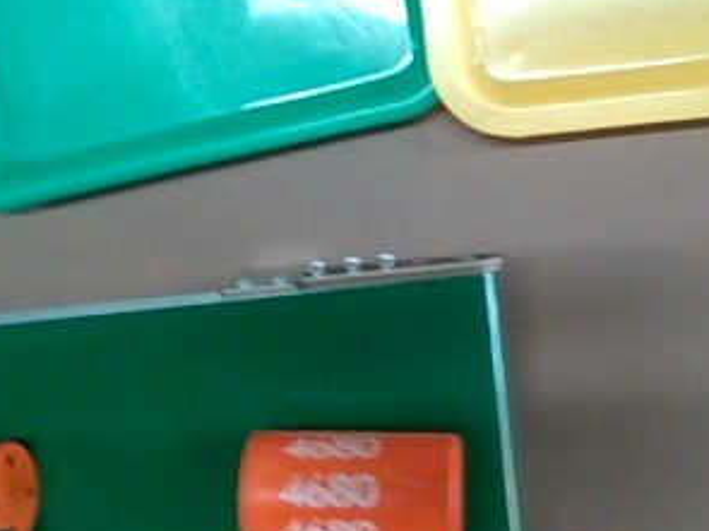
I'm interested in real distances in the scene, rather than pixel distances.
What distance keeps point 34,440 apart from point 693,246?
12.03 inches

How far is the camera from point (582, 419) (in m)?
0.44

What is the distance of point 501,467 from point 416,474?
0.04m

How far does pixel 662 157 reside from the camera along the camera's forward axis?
420 millimetres

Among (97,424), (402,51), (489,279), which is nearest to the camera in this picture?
(489,279)

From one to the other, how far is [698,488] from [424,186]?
0.632 ft

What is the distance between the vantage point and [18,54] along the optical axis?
451mm

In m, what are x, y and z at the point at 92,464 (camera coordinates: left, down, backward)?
(0.112, 0.085, -0.403)

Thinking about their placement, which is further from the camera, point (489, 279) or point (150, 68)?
point (150, 68)

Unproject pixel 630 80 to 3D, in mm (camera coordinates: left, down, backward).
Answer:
(-122, -82, -407)

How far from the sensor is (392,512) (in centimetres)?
35.7

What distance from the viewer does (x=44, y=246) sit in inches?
18.34

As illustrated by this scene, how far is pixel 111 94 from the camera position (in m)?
0.45

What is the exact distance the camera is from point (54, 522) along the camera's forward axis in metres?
0.41

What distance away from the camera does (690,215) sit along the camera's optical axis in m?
0.42

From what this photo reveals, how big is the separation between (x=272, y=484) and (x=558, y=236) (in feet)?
0.57

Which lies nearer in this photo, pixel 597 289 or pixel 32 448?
pixel 32 448

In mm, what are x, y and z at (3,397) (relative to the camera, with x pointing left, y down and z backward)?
(151, 57, -404)

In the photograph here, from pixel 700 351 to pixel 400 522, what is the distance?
17.1cm

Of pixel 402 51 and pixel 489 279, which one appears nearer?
pixel 489 279

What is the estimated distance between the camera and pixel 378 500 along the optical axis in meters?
0.36

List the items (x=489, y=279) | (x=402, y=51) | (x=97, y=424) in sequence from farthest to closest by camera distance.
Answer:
(x=402, y=51) > (x=97, y=424) > (x=489, y=279)

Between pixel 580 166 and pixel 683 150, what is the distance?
1.84 inches
